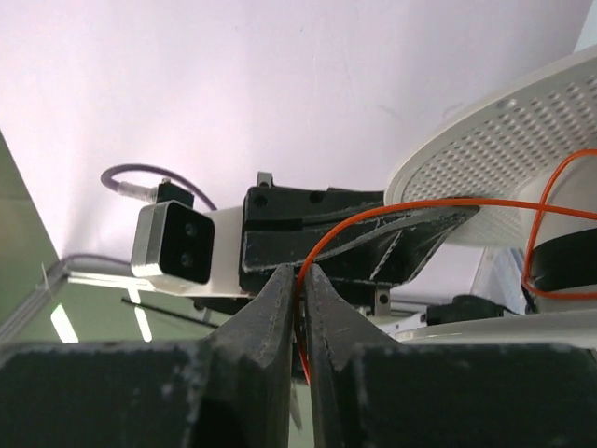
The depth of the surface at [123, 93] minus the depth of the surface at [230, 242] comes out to 43.0cm.
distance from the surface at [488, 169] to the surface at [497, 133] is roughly 2.6cm
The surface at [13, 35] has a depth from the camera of 64.0cm.
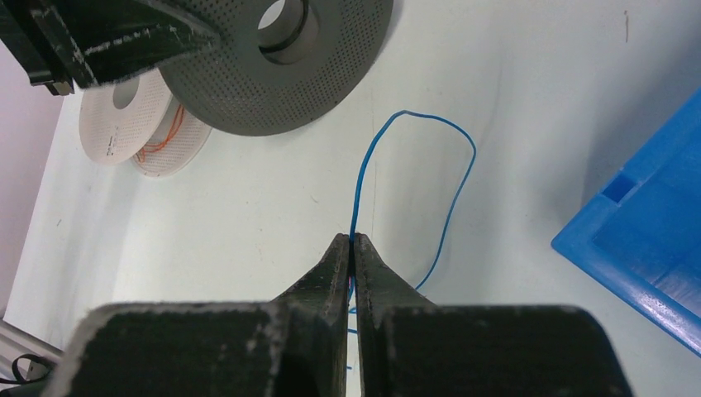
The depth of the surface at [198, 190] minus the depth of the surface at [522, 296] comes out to 18.3cm.
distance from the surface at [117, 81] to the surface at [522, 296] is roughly 30.3cm
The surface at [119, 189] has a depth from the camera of 52.1cm.
